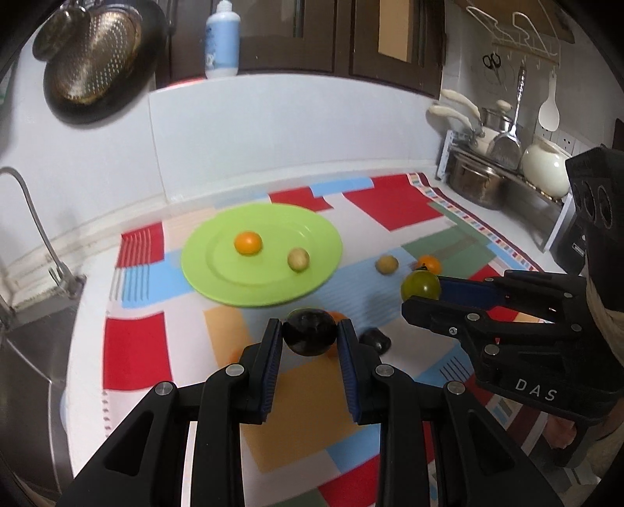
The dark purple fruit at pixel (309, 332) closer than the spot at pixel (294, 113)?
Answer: yes
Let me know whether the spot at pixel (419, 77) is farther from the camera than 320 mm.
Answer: yes
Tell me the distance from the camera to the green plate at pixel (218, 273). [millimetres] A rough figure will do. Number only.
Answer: 286
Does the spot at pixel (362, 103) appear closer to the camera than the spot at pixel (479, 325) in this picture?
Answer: no
